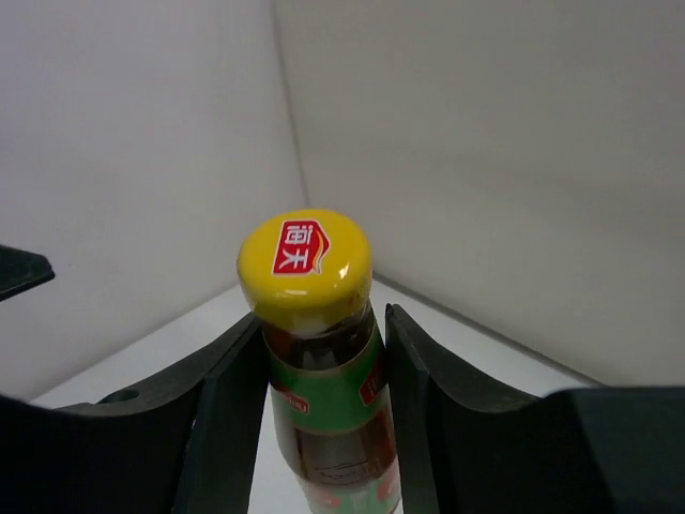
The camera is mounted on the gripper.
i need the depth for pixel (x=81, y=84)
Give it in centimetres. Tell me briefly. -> 58.3 cm or so.
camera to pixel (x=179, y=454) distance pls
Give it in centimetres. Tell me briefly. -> Close to 6.6 cm.
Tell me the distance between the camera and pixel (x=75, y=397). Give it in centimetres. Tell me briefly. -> Estimated at 65.4 cm.
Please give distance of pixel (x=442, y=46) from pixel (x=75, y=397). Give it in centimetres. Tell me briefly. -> About 74.8 cm.
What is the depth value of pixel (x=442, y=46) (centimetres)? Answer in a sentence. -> It's 55.4 cm away.
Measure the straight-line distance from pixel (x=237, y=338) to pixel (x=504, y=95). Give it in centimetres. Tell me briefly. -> About 52.5 cm.
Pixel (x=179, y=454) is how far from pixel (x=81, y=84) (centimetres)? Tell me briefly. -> 67.8 cm or so.
